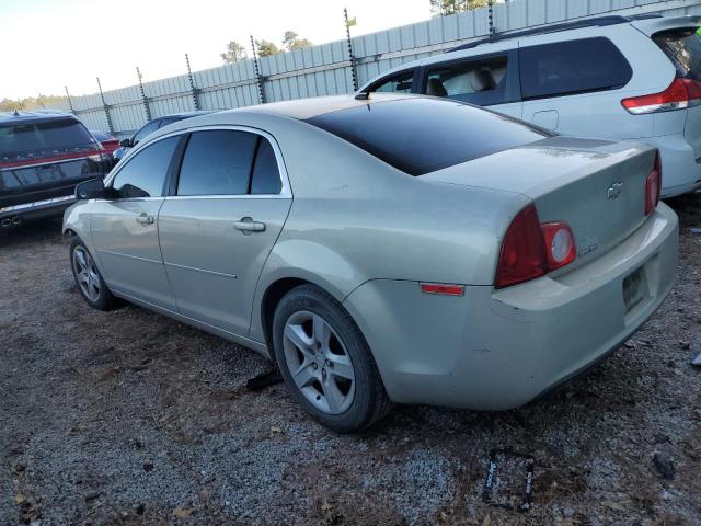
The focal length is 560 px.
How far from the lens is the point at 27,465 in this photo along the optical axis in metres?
2.75

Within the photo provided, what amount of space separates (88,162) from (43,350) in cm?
489

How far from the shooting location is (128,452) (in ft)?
9.14

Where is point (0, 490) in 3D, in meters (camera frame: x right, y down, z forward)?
(-1.60, 1.04, 2.57)

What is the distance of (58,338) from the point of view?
4391 millimetres

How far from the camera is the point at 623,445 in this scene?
7.80 ft

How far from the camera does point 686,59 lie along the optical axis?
473 centimetres

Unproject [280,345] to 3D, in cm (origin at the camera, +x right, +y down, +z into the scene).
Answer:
(-35, 42, 283)

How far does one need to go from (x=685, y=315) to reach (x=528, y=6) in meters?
7.61

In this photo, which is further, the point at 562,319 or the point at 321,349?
the point at 321,349

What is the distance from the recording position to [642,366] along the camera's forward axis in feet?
9.68

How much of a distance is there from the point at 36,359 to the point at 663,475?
3921 mm

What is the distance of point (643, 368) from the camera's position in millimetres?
2930

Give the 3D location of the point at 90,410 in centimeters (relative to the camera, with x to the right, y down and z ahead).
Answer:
(-149, 85, 323)

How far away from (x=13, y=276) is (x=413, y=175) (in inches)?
231

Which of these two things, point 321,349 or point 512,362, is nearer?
point 512,362

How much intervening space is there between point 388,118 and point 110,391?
7.61 feet

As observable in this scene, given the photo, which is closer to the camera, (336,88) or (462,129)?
(462,129)

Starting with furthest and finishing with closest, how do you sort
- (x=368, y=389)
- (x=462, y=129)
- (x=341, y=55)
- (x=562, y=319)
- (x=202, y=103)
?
(x=202, y=103), (x=341, y=55), (x=462, y=129), (x=368, y=389), (x=562, y=319)

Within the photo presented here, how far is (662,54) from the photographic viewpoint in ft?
15.1

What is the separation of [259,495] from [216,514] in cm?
18

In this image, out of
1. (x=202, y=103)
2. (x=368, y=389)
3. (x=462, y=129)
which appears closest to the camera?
(x=368, y=389)

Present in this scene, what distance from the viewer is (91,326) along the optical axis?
457cm
